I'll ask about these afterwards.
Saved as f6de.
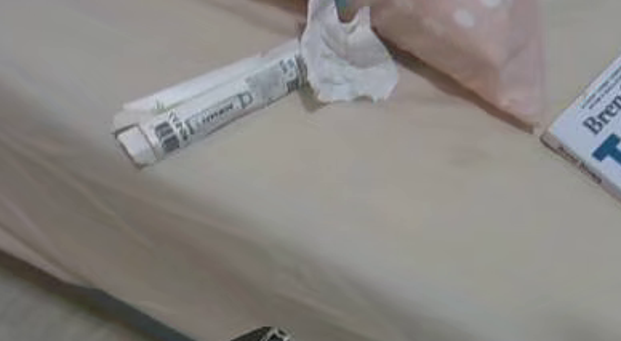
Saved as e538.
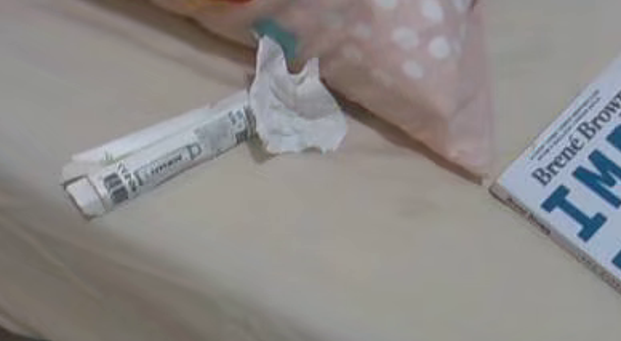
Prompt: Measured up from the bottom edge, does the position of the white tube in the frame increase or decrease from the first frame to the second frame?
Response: Decrease.

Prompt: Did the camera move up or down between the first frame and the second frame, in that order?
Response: Up.

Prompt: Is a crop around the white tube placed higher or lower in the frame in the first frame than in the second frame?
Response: Higher.

